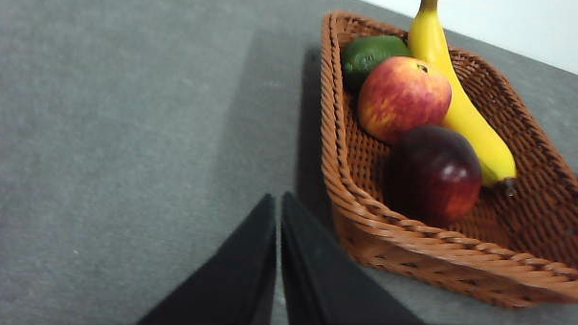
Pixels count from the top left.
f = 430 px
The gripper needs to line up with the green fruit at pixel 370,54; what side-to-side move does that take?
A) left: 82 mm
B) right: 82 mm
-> B
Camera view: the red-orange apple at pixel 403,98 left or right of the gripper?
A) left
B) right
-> B
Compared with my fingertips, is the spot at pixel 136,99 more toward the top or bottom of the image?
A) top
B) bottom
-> A
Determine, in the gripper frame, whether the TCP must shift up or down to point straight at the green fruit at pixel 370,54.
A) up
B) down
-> B
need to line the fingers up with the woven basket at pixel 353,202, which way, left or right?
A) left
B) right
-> B
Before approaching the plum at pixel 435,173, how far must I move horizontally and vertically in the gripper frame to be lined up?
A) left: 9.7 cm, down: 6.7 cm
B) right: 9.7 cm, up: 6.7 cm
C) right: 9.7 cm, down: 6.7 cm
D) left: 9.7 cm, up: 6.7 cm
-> C
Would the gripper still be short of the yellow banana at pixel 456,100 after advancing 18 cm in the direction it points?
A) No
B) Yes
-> B
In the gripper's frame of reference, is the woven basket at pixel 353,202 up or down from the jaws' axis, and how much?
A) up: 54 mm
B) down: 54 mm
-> B
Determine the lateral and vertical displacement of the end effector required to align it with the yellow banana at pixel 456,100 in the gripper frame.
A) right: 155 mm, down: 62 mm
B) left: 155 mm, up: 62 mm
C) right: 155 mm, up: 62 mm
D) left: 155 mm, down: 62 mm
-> A
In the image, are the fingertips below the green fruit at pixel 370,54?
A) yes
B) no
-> A
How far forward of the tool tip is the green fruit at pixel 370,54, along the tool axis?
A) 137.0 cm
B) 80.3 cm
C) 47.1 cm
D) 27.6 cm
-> D
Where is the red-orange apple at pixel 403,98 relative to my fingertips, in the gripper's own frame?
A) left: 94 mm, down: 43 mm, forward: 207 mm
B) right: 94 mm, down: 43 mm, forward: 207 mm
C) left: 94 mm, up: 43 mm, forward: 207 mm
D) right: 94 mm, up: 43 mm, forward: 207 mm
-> B
